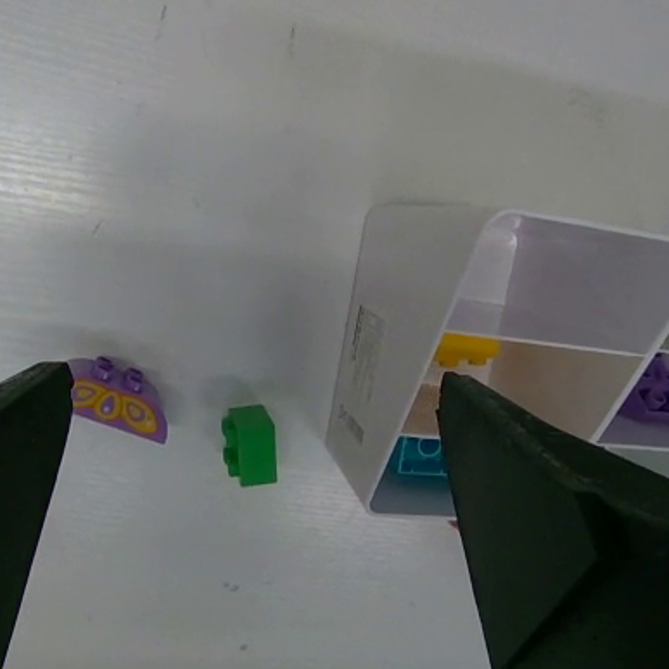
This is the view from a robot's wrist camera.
**How far does the yellow lego at (476,351) lie from the point of view of this shot?**
0.376 m

**What's the camera's distance to the lime-green lego at (246,426)?**
0.339 m

**In image terms, is the yellow lego at (476,351) left of the end effector?**
No

